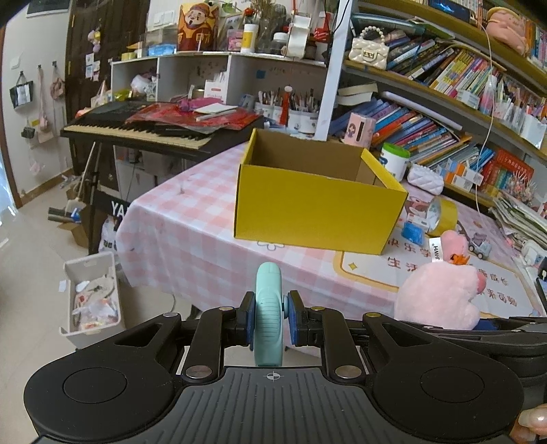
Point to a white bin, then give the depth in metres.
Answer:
(92,297), 0.960 metres

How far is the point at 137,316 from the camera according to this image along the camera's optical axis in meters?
1.007

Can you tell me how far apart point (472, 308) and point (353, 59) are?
797 mm

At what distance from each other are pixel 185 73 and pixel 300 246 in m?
1.206

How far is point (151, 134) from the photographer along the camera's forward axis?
727 mm

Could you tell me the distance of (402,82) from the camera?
66.8 centimetres

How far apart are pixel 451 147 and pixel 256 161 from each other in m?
0.724

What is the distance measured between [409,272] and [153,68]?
1.494 metres

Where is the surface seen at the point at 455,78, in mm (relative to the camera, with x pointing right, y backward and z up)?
(621, -586, 540)

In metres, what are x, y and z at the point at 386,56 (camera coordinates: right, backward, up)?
(0.345, -0.594, 0.555)

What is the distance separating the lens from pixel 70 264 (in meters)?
0.935

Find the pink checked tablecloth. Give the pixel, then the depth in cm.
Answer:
(191, 219), 40.1 cm

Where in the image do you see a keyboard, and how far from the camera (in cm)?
(144, 130), 74.7 cm

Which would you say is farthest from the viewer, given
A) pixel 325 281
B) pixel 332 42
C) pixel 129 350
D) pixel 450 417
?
pixel 332 42

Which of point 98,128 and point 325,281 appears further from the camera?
point 98,128

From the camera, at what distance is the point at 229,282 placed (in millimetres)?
417

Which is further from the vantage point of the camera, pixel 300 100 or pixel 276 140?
pixel 300 100

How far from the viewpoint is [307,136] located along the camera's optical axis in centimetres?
96.8

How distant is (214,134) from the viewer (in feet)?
2.379

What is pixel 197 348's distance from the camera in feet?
0.230

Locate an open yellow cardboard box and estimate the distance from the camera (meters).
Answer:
[318, 198], 0.339 meters

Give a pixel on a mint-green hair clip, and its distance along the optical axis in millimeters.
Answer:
(269,307), 128 millimeters
